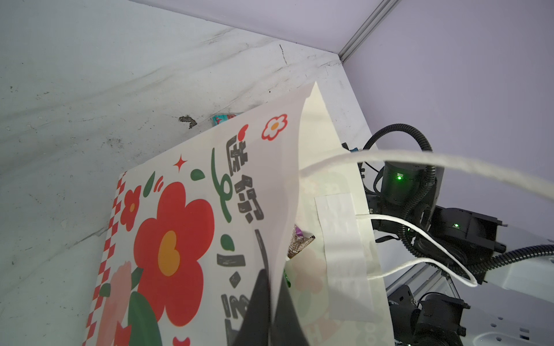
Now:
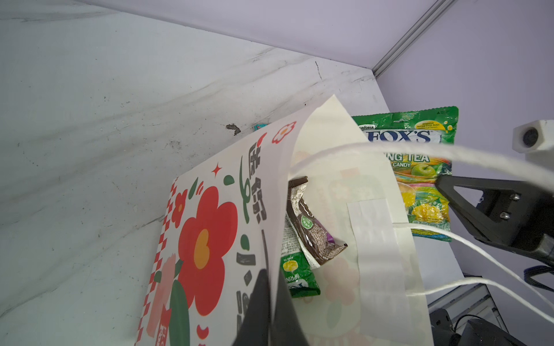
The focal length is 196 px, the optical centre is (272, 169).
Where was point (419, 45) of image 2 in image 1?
[382, 29]
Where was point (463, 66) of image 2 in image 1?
[422, 51]
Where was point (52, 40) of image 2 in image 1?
out of view
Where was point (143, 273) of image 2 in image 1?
[80, 299]
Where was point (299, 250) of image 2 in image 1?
hidden
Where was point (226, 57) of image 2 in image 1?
[176, 38]
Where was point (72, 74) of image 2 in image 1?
out of view
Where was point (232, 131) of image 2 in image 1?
[187, 124]
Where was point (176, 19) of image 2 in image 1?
out of view
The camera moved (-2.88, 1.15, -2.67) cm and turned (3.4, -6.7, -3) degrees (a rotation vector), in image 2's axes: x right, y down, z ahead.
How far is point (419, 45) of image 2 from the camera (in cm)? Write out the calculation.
Match in image 1: (382, 29)
Lens distortion: small, but non-square pixels can throw off triangulation
Estimated depth ≈ 65.4 cm
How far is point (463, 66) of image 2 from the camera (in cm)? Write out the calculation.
Match in image 1: (422, 51)
Lens distortion: small, but non-square pixels can throw off triangulation
Estimated depth ≈ 56.5 cm
